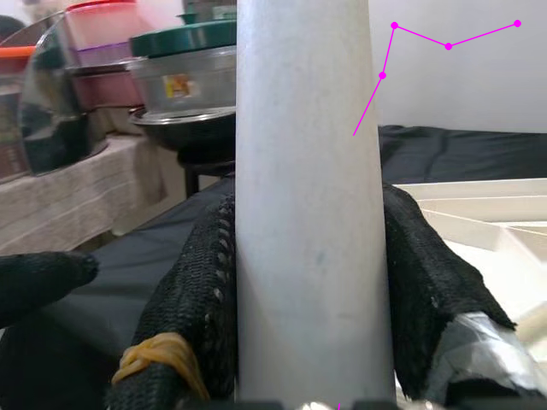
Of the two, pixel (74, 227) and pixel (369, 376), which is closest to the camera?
Pixel (369, 376), it seems.
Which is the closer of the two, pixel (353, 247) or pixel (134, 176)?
Pixel (353, 247) is closer.
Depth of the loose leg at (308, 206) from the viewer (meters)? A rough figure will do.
It's roughly 0.07 meters from the lens.
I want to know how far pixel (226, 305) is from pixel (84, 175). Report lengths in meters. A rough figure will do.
Looks like 0.98 meters.
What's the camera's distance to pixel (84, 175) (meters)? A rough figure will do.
0.90 meters or so.
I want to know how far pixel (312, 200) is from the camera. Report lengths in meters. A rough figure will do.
Approximately 0.07 meters.
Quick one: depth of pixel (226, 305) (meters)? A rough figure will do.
It's 0.06 meters away.
